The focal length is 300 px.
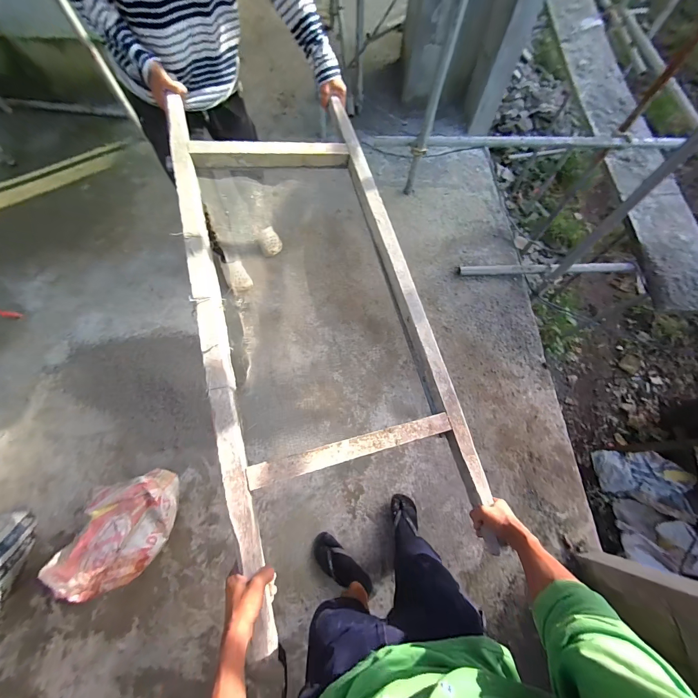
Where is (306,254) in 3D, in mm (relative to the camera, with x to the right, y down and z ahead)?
(-242, -542, 1735)

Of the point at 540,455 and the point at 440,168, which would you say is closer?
the point at 540,455

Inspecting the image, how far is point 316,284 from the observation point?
167.8cm

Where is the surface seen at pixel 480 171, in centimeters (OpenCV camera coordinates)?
(89.8, -121.7, 206.9)

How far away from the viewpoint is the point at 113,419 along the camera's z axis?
1.376 m

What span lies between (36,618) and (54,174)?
2.378m

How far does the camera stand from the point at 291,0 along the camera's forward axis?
2.760ft

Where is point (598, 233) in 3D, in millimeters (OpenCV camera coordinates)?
(1206, -557, 1465)

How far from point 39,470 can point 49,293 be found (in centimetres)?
89.4

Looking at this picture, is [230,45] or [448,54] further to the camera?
[448,54]

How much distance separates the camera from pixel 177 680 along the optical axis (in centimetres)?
104.9

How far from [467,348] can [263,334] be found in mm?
1033

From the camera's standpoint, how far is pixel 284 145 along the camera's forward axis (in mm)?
875

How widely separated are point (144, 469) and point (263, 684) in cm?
90.3

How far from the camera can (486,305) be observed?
1.667m

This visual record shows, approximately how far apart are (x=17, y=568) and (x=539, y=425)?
2.151m

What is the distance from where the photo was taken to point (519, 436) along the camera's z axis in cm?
140.4

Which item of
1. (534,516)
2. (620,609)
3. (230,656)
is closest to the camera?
(230,656)

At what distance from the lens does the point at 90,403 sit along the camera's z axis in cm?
139.2

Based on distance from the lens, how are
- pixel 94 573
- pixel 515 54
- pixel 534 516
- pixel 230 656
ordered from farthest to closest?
pixel 515 54, pixel 534 516, pixel 94 573, pixel 230 656

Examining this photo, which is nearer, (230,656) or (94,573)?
(230,656)

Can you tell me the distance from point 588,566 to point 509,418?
1.923ft

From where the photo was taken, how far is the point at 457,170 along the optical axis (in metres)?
2.045
